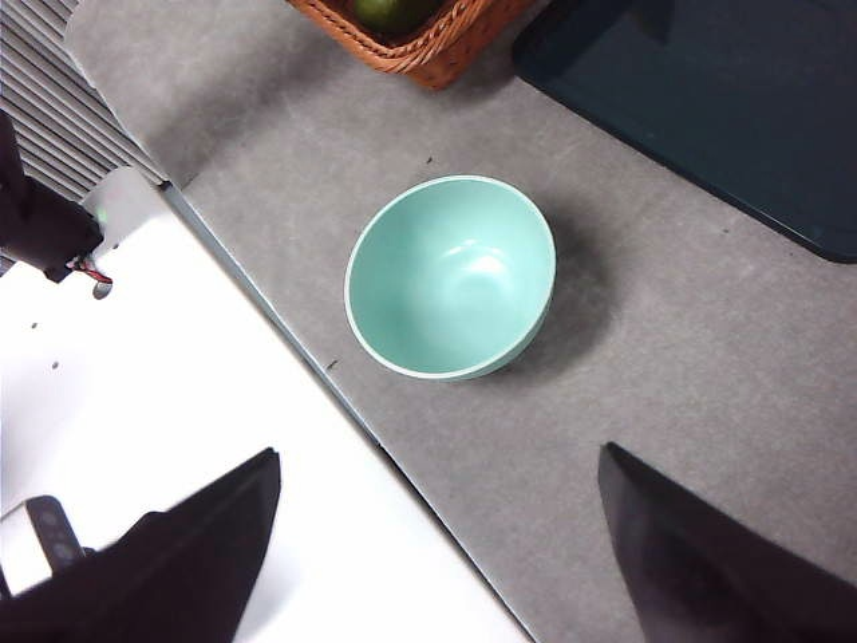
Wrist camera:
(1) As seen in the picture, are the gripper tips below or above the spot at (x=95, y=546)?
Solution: above
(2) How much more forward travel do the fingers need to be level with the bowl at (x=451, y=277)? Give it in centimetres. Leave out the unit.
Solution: 26
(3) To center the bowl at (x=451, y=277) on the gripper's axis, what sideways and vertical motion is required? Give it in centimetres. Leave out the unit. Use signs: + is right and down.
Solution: 1, 4
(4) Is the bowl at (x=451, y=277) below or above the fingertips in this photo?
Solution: above
